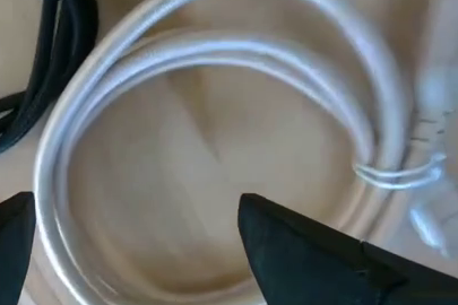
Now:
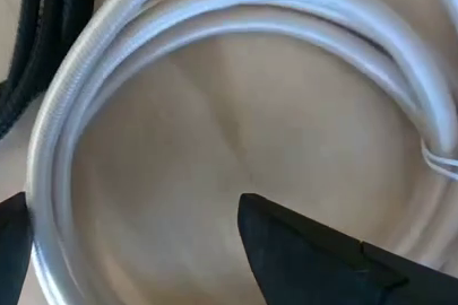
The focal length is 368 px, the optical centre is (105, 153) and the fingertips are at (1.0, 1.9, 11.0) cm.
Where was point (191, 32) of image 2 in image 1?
[177, 62]
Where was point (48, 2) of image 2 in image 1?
[59, 31]
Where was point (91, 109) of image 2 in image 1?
[93, 117]
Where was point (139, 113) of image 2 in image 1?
[132, 118]
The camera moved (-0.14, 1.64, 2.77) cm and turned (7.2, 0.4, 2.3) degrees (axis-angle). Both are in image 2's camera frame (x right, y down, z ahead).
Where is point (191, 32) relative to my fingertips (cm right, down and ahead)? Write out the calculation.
Match in image 1: (177, 62)
Lens distortion: small
Corrected for the turn = (177, 62) rotated by (-7.2, -0.4, -2.3) degrees = (170, 107)
Disparity in y = 107 - 32 = 75 px
Pixels from centre = 107 - 153 = -46 px
Depth = (focal length * move down - pixels from centre * move ahead) / disparity = (368 * 1.64 - (-46) * 2.77) / 75 = (603.52 - (-127.42)) / 75 = 730.94 / 75 = 9.7 cm
Right of the camera = (x - centre x) * depth / focal length = (191 - 105) * 9.7 / 368 = 2.3 cm
Down from the camera = (y - centre y) * depth / focal length = (32 - 153) * 9.7 / 368 = -3.2 cm
Offset = (right, down, depth) - fingertips = (2.3, -3.2, 9.7) - (1.0, 1.9, 11.0) = (1.3, -5.1, -1.3) cm
Between the fingers? no
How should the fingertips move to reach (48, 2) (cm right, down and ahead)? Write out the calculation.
Match in image 1: (59, 31)
Lens distortion: small
Corrected for the turn = (59, 31) rotated by (-7.2, -0.4, -2.3) degrees = (54, 82)
Disparity in y = 82 - 2 = 80 px
Pixels from centre = 82 - 153 = -71 px
Depth = (focal length * move down - pixels from centre * move ahead) / disparity = (368 * 1.64 - (-71) * 2.77) / 80 = (603.52 - (-196.67)) / 80 = 800.19 / 80 = 10.0 cm
Right of the camera = (x - centre x) * depth / focal length = (48 - 105) * 10.0 / 368 = -1.5 cm
Down from the camera = (y - centre y) * depth / focal length = (2 - 153) * 10.0 / 368 = -4.1 cm
Offset = (right, down, depth) - fingertips = (-1.5, -4.1, 10.0) - (1.0, 1.9, 11.0) = (-2.5, -6.0, -1.0) cm
Between the fingers? no
